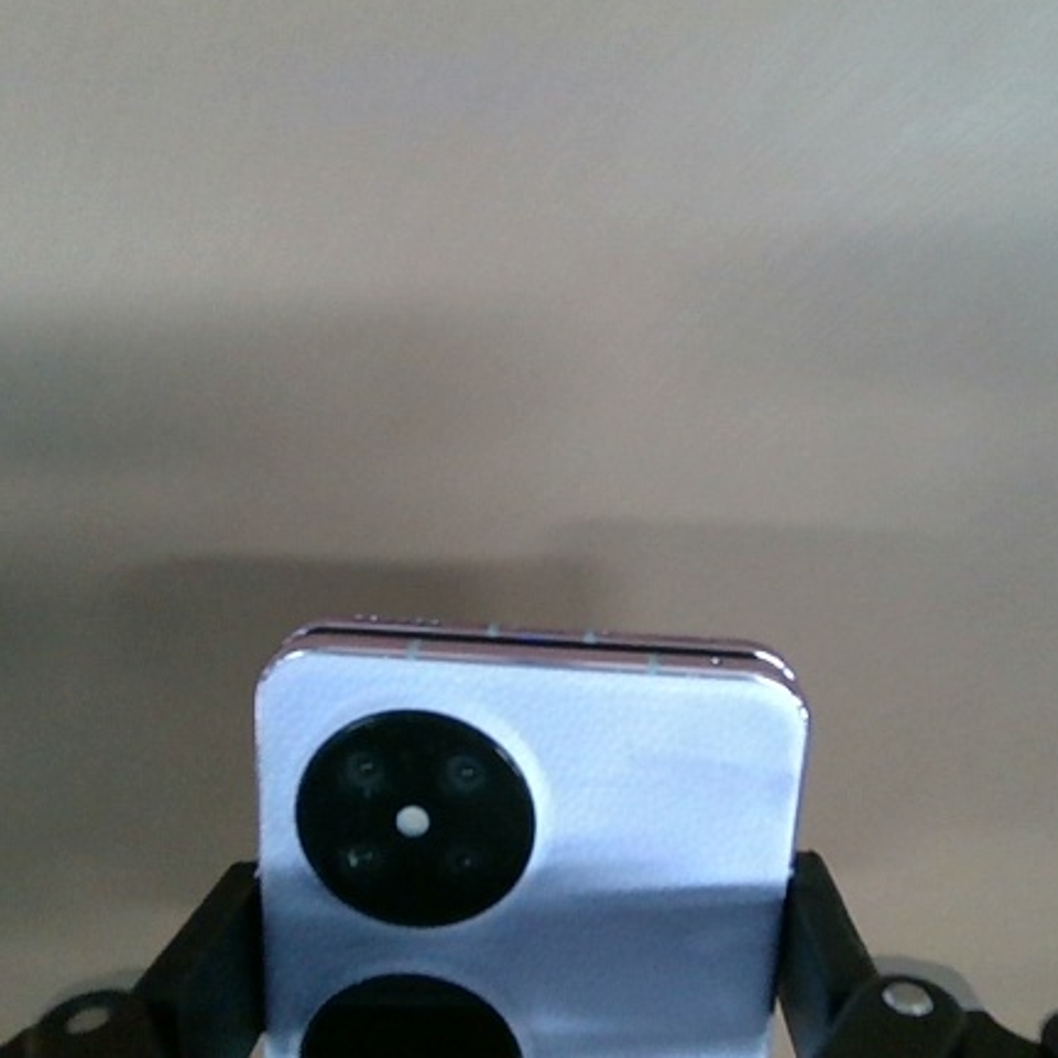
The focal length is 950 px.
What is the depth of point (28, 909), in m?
0.233
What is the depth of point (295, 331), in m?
0.197
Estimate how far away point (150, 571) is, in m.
0.209
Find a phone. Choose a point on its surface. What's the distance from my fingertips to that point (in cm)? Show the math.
Where the fingertips would meet: pixel (526, 882), depth ≈ 16.4 cm
Phone: pixel (530, 829), depth ≈ 12.6 cm
Forward = object depth - fingertip depth = 12.6 - 16.4 = -3.8 cm
Right of the fingertips ≈ 0.3 cm
Down from the fingertips ≈ -2.1 cm
Total distance = √(forward² + right² + down²) = √((-3.8)² + 0.3² + (-2.1)²) = 4.4 cm
